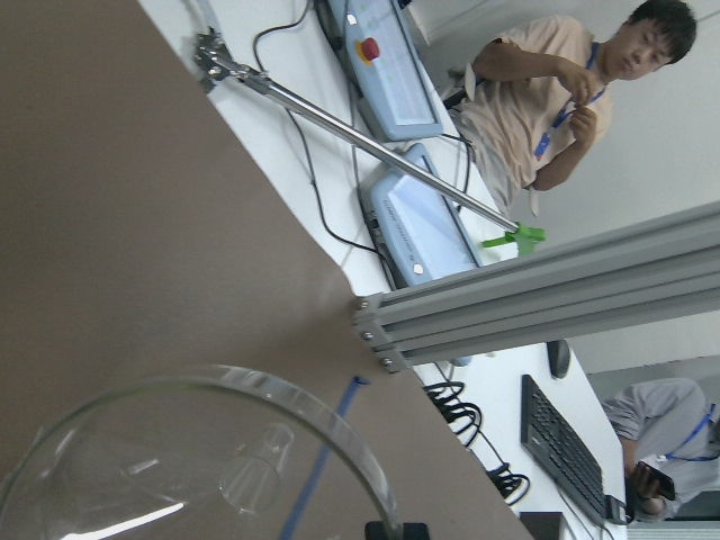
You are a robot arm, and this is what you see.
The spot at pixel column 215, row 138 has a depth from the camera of 0.354 m.
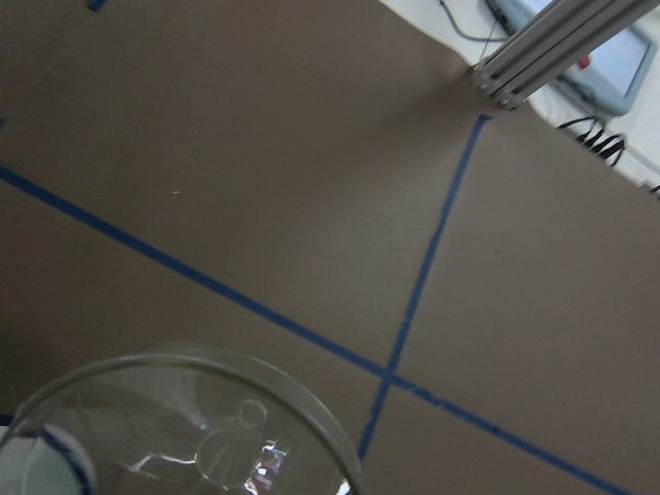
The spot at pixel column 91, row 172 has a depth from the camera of 0.437 m.
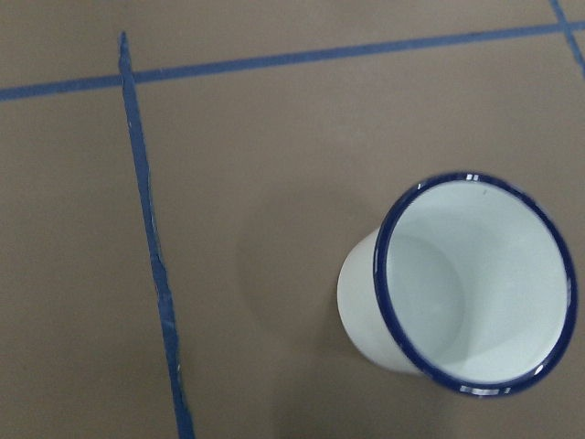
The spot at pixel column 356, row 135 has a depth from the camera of 0.338 m.
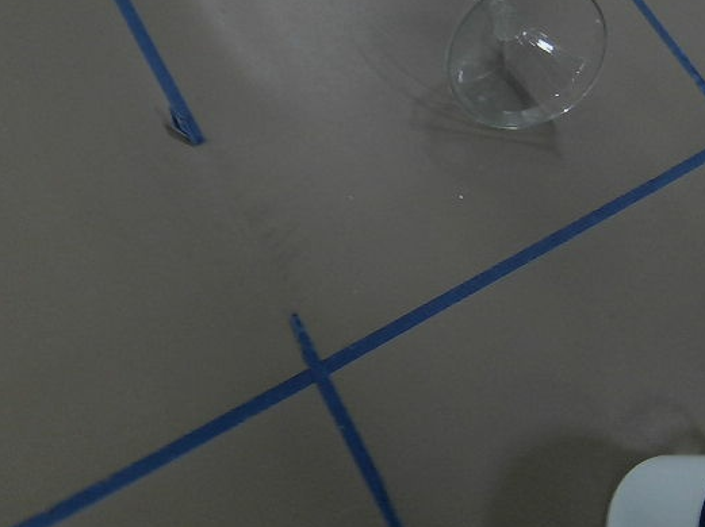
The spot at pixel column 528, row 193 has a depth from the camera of 0.461 m.
